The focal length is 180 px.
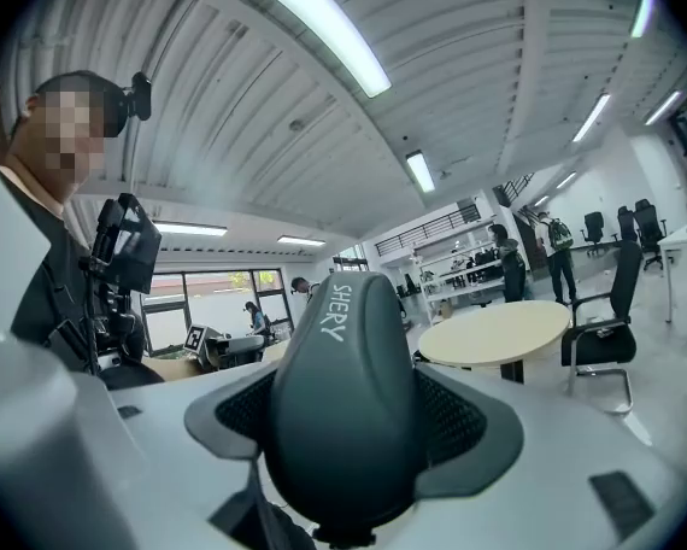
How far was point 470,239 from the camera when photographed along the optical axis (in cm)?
806.0

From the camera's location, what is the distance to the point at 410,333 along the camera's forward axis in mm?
3919

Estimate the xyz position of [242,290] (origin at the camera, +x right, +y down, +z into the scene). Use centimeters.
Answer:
(-251.7, 37.9, 423.7)

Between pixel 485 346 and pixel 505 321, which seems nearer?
pixel 485 346

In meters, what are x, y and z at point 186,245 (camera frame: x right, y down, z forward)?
(-3.034, -0.565, 2.873)

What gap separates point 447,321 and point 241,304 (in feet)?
14.224

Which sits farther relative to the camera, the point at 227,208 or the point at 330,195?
the point at 330,195

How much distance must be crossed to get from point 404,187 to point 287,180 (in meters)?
2.165

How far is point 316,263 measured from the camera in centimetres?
625.1

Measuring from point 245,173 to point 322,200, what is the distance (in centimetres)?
139.2

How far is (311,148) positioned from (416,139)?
137.6 centimetres

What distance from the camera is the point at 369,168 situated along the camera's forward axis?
2432mm

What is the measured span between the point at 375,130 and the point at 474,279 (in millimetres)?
6906

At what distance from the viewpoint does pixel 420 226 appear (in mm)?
9297

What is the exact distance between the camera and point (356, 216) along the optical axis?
3987mm

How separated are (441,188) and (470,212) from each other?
6.677 meters

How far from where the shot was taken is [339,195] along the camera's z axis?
297.9cm

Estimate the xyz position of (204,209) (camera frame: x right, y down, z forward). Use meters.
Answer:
(-1.793, -0.843, 1.950)

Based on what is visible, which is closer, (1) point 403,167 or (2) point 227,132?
(2) point 227,132

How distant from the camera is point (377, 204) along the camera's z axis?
3.633m

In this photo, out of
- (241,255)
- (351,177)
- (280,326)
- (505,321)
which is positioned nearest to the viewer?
(505,321)

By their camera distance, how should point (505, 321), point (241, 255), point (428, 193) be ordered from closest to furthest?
point (505, 321), point (428, 193), point (241, 255)

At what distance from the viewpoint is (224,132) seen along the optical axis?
1.266 m
